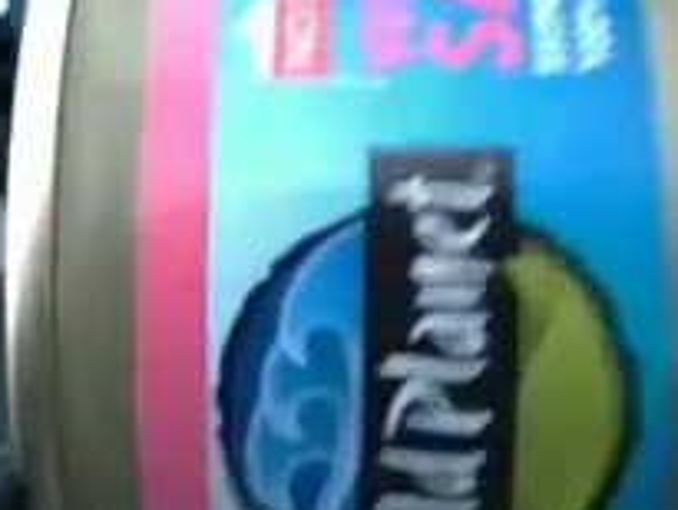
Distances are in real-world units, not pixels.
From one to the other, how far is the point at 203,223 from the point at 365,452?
18 millimetres

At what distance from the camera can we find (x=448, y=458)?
70mm

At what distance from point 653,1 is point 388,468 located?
0.036m

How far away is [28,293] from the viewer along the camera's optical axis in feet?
0.224

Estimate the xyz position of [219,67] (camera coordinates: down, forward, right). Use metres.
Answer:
(-0.012, 0.070, -0.008)

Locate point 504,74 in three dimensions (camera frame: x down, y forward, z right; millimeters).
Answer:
(-12, 71, 11)

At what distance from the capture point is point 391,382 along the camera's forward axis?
0.069 m

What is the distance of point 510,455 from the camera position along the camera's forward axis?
7.0 cm

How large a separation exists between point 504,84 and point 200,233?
2.2 cm

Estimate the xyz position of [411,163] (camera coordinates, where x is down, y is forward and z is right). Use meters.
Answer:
(-0.006, 0.069, 0.004)

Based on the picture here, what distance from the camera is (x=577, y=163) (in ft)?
0.229

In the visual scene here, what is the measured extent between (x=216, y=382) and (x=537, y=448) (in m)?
0.021

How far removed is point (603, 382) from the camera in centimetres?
7.0

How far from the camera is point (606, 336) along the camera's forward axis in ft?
0.230

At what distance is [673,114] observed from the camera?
2.82 inches

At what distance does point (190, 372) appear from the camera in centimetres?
6.9
